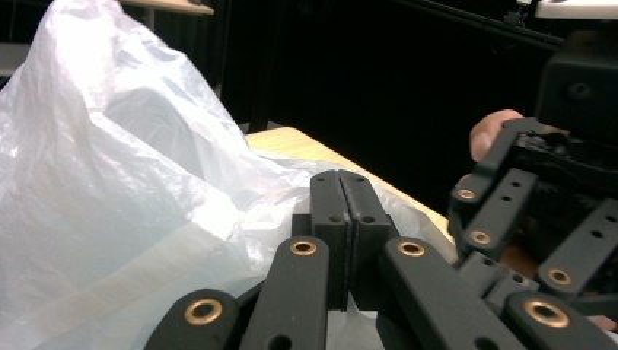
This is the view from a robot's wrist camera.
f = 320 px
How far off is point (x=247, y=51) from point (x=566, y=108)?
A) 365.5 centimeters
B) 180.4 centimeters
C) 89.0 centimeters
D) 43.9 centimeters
B

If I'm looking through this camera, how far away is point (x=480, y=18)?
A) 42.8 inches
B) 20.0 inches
A

